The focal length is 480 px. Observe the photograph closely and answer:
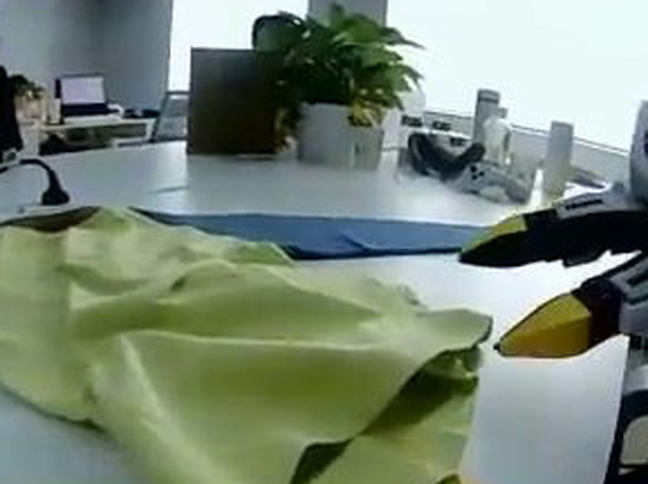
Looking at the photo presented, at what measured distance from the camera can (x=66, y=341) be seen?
0.687 ft

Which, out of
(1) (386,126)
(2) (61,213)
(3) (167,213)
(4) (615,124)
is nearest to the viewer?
(2) (61,213)

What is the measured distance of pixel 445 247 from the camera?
44.9 centimetres

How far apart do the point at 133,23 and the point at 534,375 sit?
5.221m

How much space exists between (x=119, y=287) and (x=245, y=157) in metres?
0.794

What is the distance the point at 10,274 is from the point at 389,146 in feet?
3.201

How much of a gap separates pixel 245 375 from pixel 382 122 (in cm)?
92.2

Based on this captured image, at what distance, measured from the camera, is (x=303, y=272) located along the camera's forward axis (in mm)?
290

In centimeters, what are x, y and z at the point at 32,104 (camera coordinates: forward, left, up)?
(252.8, 184.7, 94.7)

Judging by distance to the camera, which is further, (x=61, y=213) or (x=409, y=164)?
(x=409, y=164)

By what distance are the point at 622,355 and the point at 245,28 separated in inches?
146.39

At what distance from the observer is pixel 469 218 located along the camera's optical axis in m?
0.612

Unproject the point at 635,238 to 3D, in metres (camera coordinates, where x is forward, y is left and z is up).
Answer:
(0.237, -0.187, 0.007)

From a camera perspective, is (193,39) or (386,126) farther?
(193,39)

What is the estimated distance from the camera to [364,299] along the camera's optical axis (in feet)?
0.909

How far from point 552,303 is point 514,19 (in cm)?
249.5

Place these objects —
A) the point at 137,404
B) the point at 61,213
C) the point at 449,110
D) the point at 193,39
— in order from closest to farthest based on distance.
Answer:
the point at 137,404
the point at 61,213
the point at 449,110
the point at 193,39

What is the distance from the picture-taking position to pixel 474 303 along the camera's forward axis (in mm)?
330

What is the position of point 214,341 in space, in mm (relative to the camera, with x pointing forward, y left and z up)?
(201, 49, -44)

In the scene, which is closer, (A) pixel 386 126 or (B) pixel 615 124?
(A) pixel 386 126

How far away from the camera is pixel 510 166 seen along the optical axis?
37.08 inches

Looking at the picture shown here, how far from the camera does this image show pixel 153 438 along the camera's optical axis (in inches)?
5.75

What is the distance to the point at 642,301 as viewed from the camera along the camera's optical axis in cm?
19.5
